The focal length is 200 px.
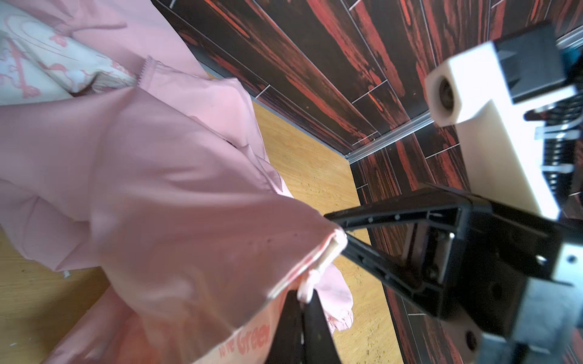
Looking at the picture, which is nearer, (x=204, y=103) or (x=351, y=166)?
(x=204, y=103)

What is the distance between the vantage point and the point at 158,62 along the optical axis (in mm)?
239

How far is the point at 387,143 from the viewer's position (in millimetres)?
824

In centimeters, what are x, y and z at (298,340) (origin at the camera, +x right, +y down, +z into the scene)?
(-0.1, 4.4, 6.3)

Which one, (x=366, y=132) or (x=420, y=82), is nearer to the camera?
(x=420, y=82)

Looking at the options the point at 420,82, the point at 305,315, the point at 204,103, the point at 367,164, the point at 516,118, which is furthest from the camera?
the point at 367,164

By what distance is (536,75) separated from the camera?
0.094 meters

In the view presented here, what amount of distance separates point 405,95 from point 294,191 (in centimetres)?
45.3

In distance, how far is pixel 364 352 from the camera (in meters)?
0.486

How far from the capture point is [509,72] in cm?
9.7

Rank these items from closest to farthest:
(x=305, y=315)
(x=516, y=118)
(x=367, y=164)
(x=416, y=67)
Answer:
(x=305, y=315) < (x=516, y=118) < (x=416, y=67) < (x=367, y=164)

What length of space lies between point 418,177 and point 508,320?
730 millimetres

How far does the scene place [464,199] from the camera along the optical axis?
108 mm

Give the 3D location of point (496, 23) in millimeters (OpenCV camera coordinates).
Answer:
(447, -349, 467)

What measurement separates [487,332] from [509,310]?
0.013 m

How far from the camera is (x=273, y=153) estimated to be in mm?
490

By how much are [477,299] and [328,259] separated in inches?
3.13

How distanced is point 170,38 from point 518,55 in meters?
0.425

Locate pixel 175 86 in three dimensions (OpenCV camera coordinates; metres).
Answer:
(-0.153, -0.114, 0.250)

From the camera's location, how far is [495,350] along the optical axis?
0.087 meters

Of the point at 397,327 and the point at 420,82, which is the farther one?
the point at 397,327

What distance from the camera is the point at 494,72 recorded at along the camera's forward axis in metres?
0.099

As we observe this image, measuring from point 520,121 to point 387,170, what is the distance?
2.448ft
